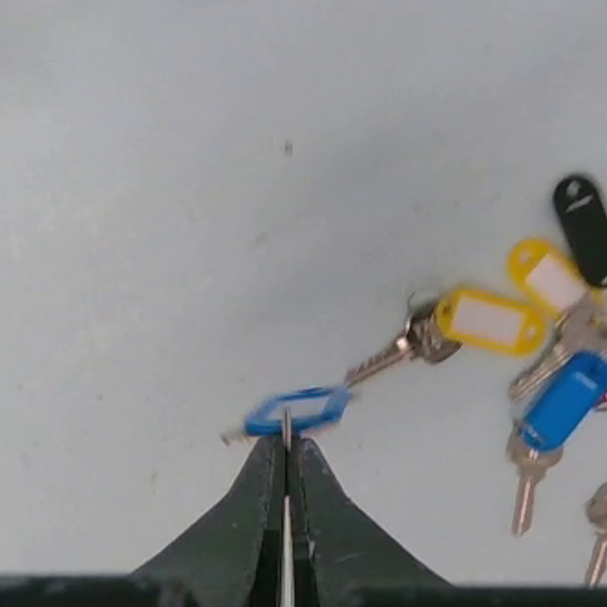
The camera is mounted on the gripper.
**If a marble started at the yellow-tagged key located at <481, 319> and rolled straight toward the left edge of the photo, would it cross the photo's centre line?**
yes

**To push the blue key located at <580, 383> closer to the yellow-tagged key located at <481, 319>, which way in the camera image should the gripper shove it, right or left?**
left

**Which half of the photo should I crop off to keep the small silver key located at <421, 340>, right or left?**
left

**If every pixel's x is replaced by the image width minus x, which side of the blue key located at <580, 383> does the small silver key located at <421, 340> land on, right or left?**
right

